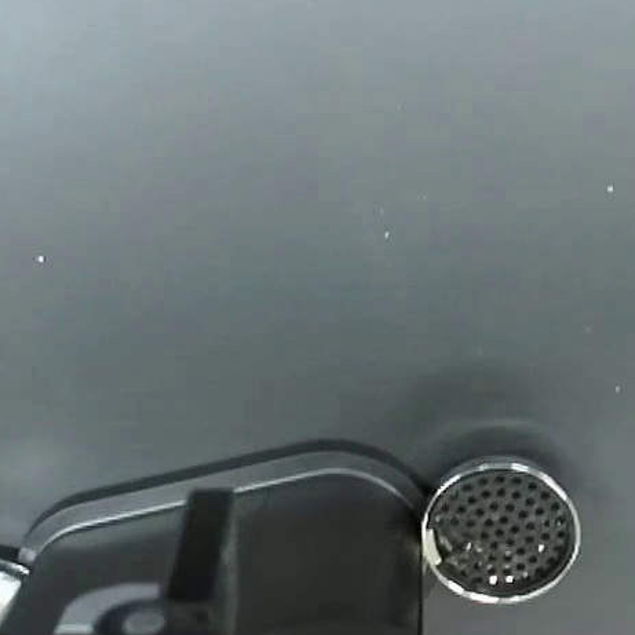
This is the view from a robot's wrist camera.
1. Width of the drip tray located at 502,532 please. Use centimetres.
around 9.0 centimetres
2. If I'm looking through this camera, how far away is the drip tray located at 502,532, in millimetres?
around 580 millimetres
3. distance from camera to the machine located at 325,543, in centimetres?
around 54.2 centimetres
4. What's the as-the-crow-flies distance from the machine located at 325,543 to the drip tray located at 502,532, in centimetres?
around 10.8 centimetres
